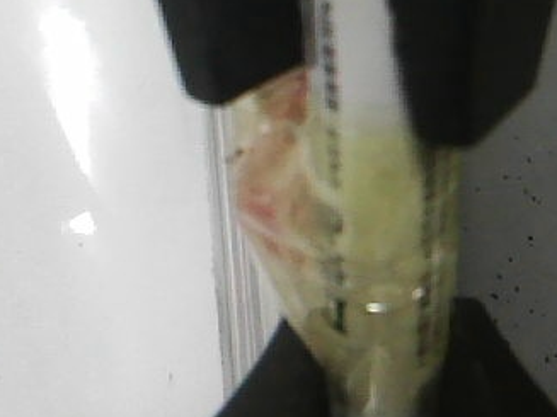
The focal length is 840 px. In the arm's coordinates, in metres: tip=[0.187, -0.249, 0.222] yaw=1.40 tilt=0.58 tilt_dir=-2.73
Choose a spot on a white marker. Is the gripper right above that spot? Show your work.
White marker: pixel (350, 0)
Spot straight below the gripper: (383, 357)
Offset right in the image ≈ 0.010 m (measured parallel to the ground, though from here the point appears left of the landing spot)
Offset up in the image ≈ 0.039 m
Image right, in the arm's axes = (cos(yaw), sin(yaw)) = (cos(1.40), sin(1.40)) = (0.170, 0.985)
Image up, in the arm's axes = (-sin(yaw), cos(yaw)) = (-0.985, 0.170)
Move = offset right · image right + offset up · image up = 0.010 · (0.170, 0.985) + 0.039 · (-0.985, 0.170) = (-0.037, 0.016) m
Goal = tip + move = (0.187, -0.249) + (-0.037, 0.016) = (0.150, -0.233) m
Length of the move = √((-0.037)² + 0.016²) = 0.040 m
Lined up (within 0.02 m)? 0.040 ≥ 0.02, so no
